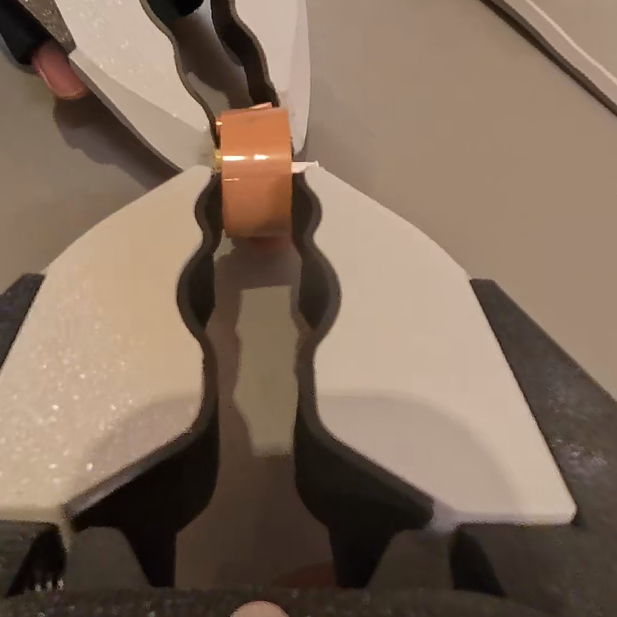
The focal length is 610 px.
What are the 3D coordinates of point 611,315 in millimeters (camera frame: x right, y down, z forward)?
(80, 0, 172)

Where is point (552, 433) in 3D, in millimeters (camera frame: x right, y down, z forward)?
(28, 14, 77)

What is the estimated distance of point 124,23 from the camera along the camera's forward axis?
0.151 meters

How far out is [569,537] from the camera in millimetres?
68

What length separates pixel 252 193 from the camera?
5.36 inches

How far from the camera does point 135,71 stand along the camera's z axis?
0.503 ft

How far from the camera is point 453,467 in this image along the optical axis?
7.3 cm

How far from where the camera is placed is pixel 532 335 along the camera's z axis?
90mm

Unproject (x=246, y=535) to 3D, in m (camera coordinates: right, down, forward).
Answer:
(-0.017, 0.055, 0.162)

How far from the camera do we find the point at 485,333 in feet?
0.293

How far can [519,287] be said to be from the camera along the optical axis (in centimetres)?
17.8

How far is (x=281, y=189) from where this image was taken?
0.136 metres
